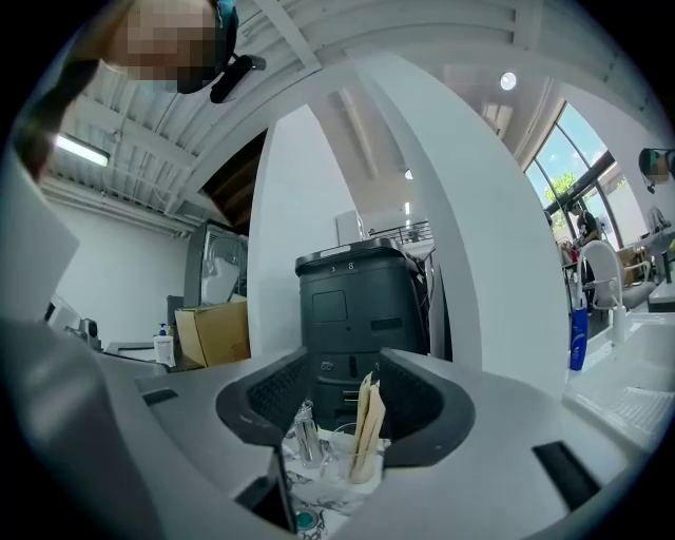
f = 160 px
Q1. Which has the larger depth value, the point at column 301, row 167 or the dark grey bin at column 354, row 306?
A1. the point at column 301, row 167

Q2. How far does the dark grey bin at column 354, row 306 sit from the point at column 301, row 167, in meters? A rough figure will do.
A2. 1.39m

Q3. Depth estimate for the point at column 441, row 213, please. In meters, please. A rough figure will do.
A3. 0.32m

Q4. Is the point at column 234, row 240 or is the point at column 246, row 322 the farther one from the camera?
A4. the point at column 234, row 240

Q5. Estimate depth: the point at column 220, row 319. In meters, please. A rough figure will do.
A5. 0.64m

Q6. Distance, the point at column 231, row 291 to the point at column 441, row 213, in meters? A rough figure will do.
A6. 1.70m

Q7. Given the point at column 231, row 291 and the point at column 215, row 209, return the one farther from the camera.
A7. the point at column 215, row 209

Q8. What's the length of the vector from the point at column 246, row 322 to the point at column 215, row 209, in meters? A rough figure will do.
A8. 2.16m

